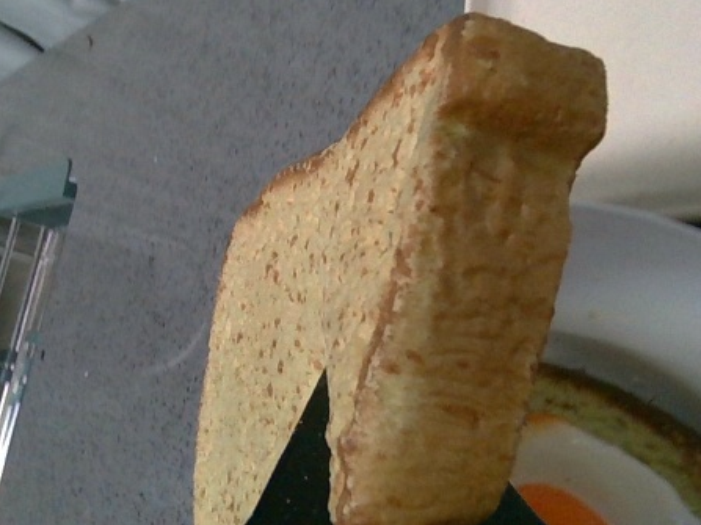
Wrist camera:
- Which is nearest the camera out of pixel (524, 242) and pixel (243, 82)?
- Pixel (524, 242) is closer.
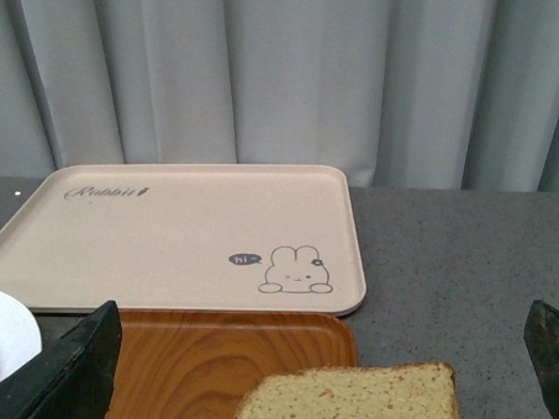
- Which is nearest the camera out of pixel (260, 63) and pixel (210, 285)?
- Pixel (210, 285) is closer.
